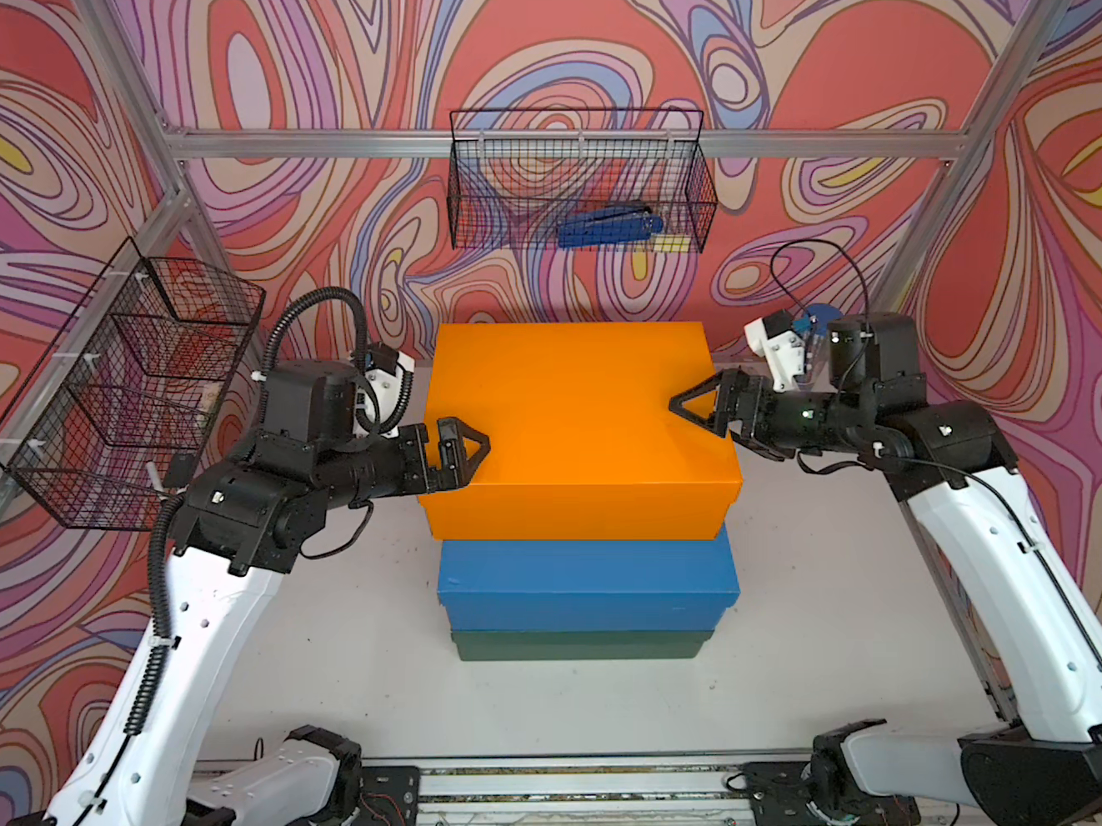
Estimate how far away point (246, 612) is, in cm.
42.2
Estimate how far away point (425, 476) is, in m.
0.554
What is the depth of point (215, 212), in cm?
100.2
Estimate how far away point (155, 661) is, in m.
0.382
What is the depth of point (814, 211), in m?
1.026
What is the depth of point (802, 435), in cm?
57.4
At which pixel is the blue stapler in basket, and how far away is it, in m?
(640, 224), 0.879 m
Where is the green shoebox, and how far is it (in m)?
(501, 645), 0.796 m
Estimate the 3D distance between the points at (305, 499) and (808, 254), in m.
0.985
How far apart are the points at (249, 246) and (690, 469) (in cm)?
86.4
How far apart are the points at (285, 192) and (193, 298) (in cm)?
22.7
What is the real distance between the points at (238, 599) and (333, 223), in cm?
79.2
